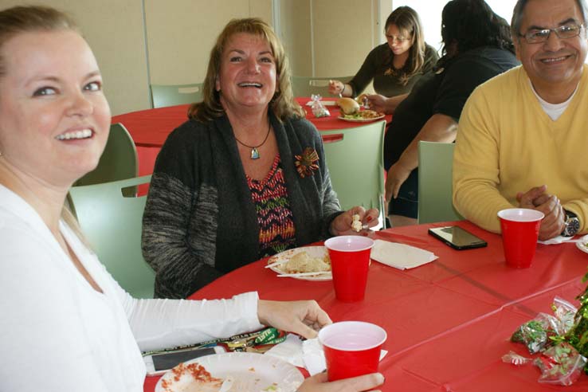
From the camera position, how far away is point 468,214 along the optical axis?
188 cm

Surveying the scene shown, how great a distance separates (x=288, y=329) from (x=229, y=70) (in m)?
1.18

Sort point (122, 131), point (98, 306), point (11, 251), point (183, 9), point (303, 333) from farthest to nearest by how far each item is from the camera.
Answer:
point (183, 9), point (122, 131), point (303, 333), point (98, 306), point (11, 251)

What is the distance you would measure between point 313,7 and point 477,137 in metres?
5.52

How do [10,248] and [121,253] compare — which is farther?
[121,253]

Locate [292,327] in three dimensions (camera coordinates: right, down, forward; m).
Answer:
(0.00, 0.27, 1.20)

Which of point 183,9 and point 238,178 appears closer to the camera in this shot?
point 238,178

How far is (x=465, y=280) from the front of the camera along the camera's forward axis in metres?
1.42

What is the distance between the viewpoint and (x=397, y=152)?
350 cm

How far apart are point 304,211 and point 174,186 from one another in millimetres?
452

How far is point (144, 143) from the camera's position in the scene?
10.5 feet

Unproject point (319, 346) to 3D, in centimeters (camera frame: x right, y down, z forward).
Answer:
(5, 28, 112)

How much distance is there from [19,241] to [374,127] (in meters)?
2.31

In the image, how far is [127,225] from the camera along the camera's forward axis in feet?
6.50

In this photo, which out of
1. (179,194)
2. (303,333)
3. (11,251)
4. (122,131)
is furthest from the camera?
(122,131)

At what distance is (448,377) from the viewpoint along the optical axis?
3.33 ft

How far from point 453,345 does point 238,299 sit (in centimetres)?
45

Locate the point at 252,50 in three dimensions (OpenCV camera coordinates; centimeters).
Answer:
(-15, -52, 213)

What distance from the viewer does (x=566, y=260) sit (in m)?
1.53

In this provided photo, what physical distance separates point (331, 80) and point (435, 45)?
1617 mm

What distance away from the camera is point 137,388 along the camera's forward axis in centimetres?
101

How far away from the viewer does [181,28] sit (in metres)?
6.24

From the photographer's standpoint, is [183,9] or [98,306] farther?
[183,9]
